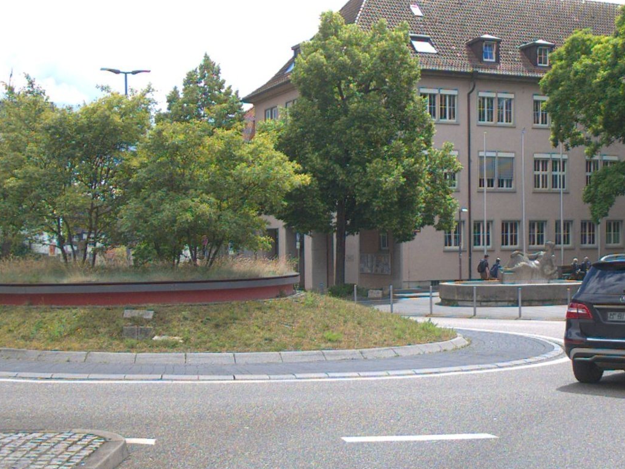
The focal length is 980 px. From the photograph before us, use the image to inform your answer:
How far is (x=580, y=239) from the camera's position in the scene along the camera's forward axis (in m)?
58.3

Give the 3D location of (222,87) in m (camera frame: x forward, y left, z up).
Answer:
(66.66, 6.01, 9.42)

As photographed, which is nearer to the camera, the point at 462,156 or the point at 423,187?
the point at 423,187

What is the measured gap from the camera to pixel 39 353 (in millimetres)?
15932

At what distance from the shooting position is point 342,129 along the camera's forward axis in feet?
139

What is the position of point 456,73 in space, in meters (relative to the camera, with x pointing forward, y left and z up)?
(54.29, -8.02, 8.54)

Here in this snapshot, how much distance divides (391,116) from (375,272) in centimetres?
1542

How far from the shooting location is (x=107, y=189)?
19.9 meters

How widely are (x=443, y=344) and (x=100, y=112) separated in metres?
7.98

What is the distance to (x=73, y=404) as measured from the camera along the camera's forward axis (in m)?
10.9

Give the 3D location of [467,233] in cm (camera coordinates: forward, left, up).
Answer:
(5538, -888, 6)

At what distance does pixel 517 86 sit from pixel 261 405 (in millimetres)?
48740

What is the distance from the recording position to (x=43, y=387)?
12.9 m

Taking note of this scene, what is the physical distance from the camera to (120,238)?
67.8ft

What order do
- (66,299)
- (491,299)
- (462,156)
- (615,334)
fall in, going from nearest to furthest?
1. (615,334)
2. (66,299)
3. (491,299)
4. (462,156)

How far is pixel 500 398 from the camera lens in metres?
11.8

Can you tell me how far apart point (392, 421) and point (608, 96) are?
3598cm

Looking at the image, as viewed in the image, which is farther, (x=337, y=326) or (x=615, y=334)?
(x=337, y=326)

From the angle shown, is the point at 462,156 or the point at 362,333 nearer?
the point at 362,333

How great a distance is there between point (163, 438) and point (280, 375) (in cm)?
569

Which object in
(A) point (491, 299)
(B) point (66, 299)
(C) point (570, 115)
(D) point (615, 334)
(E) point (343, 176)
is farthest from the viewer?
(C) point (570, 115)

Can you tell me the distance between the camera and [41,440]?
25.3 ft

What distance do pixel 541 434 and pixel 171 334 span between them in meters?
8.71
